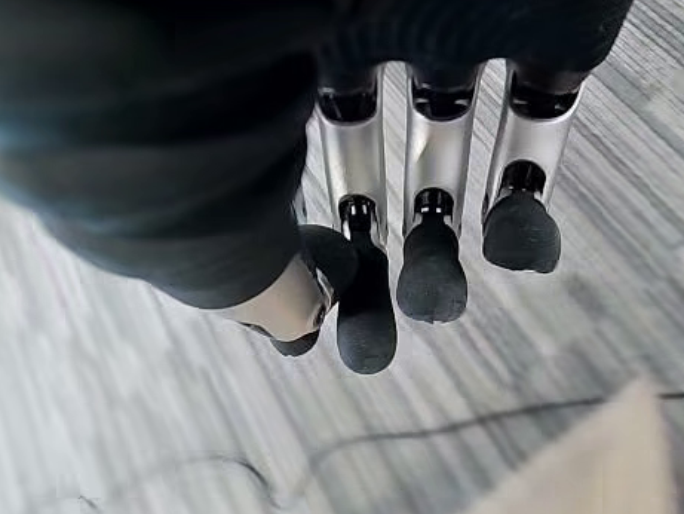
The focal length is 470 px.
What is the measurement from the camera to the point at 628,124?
0.57 m

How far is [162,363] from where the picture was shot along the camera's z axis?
3.183ft

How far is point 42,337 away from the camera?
1243mm

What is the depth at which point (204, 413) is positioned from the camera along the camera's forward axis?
2.908 feet

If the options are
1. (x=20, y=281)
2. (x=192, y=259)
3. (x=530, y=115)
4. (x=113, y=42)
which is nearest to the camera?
(x=113, y=42)

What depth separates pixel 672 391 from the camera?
20.03 inches

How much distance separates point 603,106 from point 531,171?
554 mm

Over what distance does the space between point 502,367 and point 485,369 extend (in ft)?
0.07

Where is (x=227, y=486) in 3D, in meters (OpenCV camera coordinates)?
(-0.212, 0.426, 0.826)

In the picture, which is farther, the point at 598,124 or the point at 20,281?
the point at 20,281

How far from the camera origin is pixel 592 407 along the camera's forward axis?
549 millimetres

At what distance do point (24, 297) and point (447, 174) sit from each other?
4.982 feet

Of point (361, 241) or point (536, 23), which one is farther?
point (361, 241)

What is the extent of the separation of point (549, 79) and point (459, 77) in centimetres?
2.0

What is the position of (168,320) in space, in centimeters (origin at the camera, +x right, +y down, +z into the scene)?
(-36.8, 13.5, 97.8)

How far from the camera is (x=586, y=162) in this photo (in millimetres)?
589

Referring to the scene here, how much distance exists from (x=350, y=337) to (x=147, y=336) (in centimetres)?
99.8

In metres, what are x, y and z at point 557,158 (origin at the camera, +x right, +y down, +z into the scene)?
(0.060, -0.027, 0.133)

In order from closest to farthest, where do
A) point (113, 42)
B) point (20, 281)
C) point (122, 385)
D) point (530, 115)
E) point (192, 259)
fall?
point (113, 42) → point (192, 259) → point (530, 115) → point (122, 385) → point (20, 281)

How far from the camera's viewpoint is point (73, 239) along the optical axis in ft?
0.20

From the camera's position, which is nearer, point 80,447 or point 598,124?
point 598,124

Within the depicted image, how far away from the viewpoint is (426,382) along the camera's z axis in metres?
0.66

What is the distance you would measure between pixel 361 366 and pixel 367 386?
24.00 inches
